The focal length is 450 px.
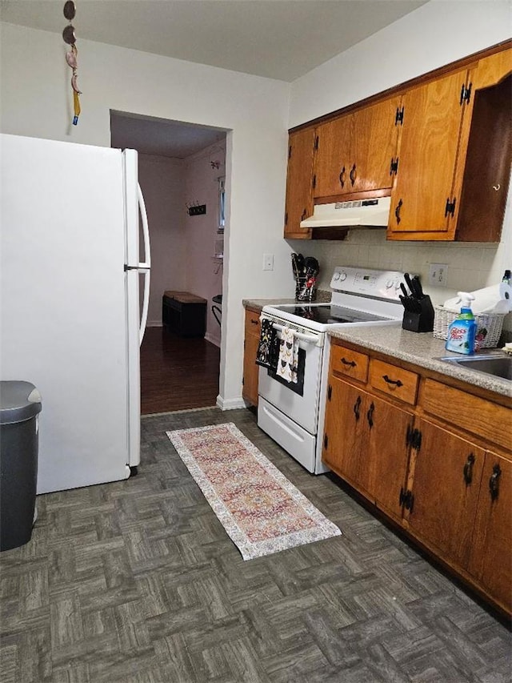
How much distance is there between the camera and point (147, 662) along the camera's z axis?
1435 mm

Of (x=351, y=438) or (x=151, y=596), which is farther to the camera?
(x=351, y=438)

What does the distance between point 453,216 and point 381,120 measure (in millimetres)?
843

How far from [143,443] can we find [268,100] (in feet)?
8.81

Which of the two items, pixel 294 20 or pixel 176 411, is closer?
pixel 294 20

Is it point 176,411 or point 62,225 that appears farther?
point 176,411

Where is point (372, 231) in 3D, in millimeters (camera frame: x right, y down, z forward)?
(800, -759, 3070)

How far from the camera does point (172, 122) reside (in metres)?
3.18

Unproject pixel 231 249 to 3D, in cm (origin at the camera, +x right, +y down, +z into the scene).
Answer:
(-19, -71, 347)

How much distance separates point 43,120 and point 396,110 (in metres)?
2.11

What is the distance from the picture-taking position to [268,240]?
3.60 m

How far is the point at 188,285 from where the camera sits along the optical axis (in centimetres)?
711

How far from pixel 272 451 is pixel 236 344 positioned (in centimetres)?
101

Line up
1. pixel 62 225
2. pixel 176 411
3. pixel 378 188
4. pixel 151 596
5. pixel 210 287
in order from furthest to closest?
pixel 210 287 → pixel 176 411 → pixel 378 188 → pixel 62 225 → pixel 151 596

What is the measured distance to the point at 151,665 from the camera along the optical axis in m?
1.42

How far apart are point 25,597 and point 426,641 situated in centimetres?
146

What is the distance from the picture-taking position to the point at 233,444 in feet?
9.86

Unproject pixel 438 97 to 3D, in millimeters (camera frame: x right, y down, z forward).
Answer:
(894, -1199, 2195)

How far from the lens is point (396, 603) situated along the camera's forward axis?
67.5 inches

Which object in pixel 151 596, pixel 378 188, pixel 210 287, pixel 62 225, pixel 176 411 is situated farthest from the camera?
pixel 210 287

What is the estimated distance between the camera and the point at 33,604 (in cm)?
164

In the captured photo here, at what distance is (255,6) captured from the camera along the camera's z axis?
234 cm

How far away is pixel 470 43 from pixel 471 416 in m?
1.71
